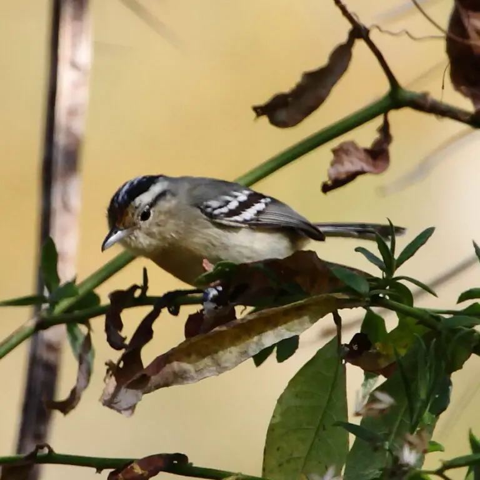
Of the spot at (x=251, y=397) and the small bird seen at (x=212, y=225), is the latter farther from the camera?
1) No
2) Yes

1

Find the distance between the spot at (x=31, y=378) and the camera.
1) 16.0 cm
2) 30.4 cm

2

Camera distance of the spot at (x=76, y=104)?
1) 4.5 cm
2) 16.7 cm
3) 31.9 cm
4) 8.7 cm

3

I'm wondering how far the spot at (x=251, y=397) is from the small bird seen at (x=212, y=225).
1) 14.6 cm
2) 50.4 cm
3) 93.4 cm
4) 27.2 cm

1

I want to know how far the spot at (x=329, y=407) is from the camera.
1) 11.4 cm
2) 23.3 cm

2

